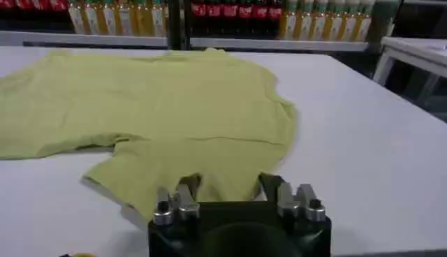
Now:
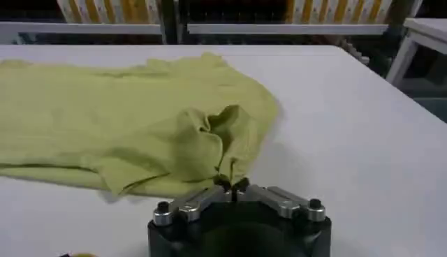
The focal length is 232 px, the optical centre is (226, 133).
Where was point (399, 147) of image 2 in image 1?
[382, 121]
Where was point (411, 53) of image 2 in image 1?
[389, 66]
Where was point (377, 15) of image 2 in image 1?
[358, 34]
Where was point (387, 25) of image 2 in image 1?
[367, 43]
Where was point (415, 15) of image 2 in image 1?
[391, 35]
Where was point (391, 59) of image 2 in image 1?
[371, 73]
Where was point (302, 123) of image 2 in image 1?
[305, 105]
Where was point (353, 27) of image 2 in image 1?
[337, 44]
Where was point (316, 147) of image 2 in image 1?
[319, 120]
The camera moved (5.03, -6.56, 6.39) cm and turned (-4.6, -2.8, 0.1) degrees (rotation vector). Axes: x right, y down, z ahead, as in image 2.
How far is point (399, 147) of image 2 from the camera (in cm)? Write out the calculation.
Match in image 1: (382, 121)
Lens distortion: small
Corrected for the turn = (382, 121) rotated by (4.6, 2.8, -0.1) degrees = (400, 101)
Shift in y = 101 - 147 = -46 px
Pixels from centre = 101 - 133 = -32 px
Depth = (focal length * move down - pixels from centre * move ahead) / shift = (232 * (-6.56) - (-32) * 6.39) / (-46) = (-1521.92 - (-204.48)) / (-46) = -1317.44 / (-46) = 28.6 cm
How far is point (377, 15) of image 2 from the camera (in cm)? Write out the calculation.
Match in image 1: (358, 34)
Lens distortion: small
Corrected for the turn = (358, 34) rotated by (4.6, 2.8, -0.1) degrees = (379, 7)
Shift in y = 7 - 15 = -8 px, too small to triangulate
Estimated depth ~ 101.2 cm
